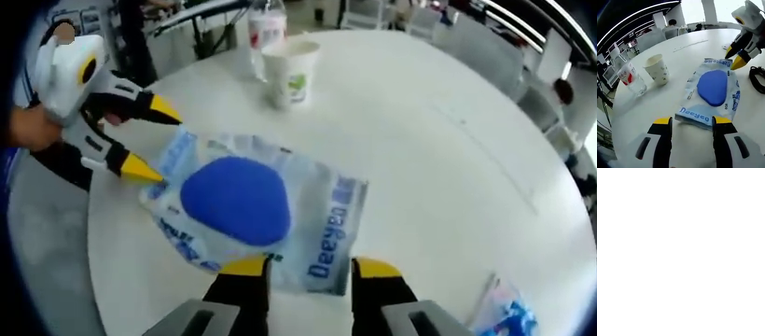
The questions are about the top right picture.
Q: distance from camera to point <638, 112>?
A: 7.3 inches.
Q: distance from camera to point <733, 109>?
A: 4.6 inches.
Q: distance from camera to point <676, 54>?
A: 14.7 inches.
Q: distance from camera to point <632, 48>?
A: 99.1 inches.
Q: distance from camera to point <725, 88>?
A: 5.9 inches.
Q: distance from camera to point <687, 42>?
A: 19.8 inches.
